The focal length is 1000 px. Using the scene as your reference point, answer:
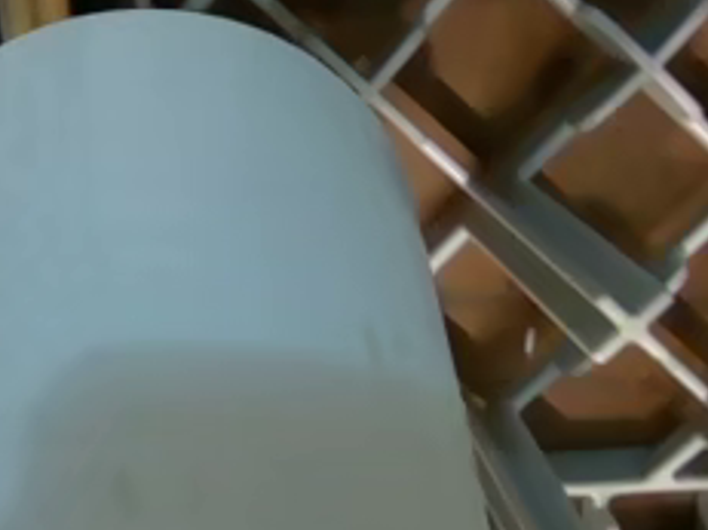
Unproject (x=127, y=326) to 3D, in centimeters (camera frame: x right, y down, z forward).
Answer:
(-1.8, 0.5, 7.7)

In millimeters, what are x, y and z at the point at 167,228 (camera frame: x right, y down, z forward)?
(-16, -3, 85)

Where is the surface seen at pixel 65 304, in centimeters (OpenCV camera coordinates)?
(-2.3, 0.3, 7.8)

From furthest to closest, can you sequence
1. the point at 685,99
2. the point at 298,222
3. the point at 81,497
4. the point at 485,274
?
the point at 485,274 → the point at 685,99 → the point at 298,222 → the point at 81,497

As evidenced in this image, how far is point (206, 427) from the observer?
0.237 feet

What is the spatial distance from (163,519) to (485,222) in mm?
154

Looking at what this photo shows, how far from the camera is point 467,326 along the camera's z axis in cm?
24.3

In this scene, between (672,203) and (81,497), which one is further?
(672,203)

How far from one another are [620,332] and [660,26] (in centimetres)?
9.1

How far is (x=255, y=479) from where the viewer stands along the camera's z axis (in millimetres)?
71

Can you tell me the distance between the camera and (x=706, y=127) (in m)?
0.23

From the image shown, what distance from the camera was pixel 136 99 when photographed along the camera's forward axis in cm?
9.8

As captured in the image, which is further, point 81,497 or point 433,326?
point 433,326

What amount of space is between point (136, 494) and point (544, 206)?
144 mm

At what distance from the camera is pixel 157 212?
0.09 meters

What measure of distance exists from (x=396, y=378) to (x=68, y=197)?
0.03 meters

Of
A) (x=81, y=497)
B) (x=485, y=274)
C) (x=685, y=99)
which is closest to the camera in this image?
(x=81, y=497)

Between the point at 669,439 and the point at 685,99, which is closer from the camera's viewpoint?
the point at 685,99

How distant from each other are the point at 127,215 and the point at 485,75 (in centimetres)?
15.6

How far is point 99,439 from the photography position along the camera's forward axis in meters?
0.07

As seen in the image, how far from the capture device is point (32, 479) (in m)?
0.07

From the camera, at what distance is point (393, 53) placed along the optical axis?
213mm

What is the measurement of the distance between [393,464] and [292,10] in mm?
154
